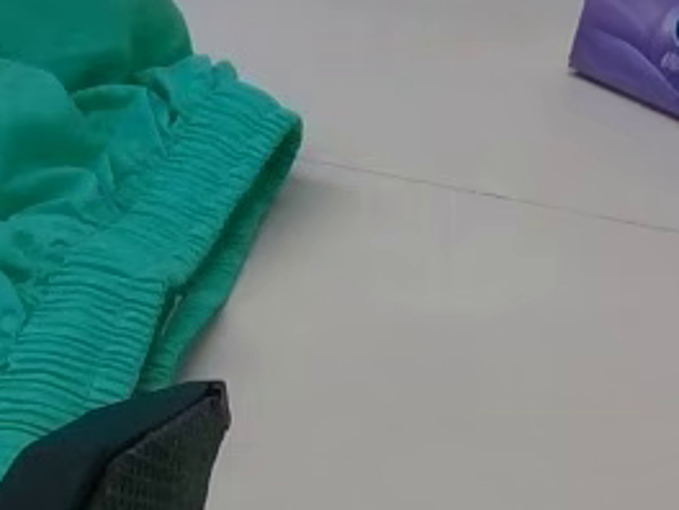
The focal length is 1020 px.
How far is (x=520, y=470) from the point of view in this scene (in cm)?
22.6

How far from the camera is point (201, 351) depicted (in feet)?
0.835

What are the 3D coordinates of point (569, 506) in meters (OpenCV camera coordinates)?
(0.051, 0.055, 0.218)

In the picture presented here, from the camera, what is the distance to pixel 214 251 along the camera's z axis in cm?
29.0

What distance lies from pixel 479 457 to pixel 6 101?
15.9cm

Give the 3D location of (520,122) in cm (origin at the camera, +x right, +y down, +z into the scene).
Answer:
(7.3, -5.3, 40.5)

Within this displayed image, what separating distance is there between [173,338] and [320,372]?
37mm

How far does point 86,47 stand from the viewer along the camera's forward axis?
318 mm

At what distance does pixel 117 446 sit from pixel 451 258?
23.2cm

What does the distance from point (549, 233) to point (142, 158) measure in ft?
0.420

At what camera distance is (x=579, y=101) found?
43.4cm

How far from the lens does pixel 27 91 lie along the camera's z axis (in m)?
0.290

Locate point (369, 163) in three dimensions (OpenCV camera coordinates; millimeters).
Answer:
(11, -31, 355)

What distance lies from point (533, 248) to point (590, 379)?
6.7 centimetres

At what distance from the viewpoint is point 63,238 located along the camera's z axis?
268 mm

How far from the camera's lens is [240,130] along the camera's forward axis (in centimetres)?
31.6

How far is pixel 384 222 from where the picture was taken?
0.319 m

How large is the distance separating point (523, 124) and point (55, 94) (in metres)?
0.185
